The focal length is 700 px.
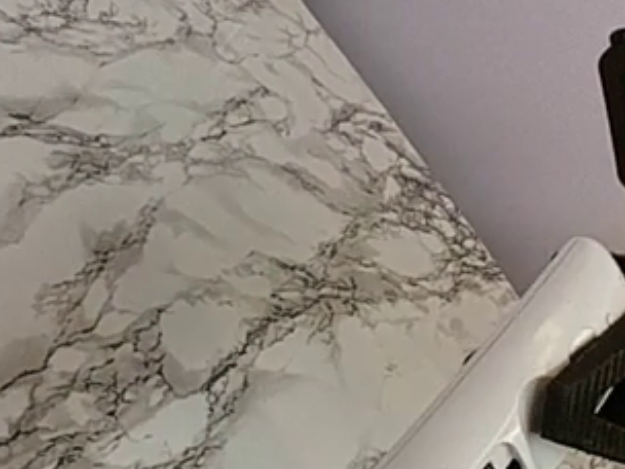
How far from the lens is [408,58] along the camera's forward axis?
2.531 feet

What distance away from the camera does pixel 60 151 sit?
16.19 inches

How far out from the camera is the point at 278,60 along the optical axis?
25.82 inches

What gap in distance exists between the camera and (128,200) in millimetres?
424

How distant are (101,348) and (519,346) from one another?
0.24 m

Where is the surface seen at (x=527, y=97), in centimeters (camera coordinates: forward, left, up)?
(69.9, -22.6, 14.5)

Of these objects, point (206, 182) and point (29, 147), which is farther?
point (206, 182)

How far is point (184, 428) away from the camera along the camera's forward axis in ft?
1.15

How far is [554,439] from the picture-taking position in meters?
0.16

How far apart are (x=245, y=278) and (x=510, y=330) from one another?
291 millimetres

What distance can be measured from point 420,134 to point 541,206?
0.16 m

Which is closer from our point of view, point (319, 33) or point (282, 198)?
point (282, 198)

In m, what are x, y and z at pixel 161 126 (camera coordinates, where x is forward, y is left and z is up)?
(0.487, 0.108, 0.078)

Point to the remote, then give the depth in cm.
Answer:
(469, 437), 15.5 cm

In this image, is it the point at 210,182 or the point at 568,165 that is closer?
the point at 210,182

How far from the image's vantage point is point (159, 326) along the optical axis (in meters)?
0.38

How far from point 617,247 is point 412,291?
0.834 feet

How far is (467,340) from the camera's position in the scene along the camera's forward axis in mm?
577
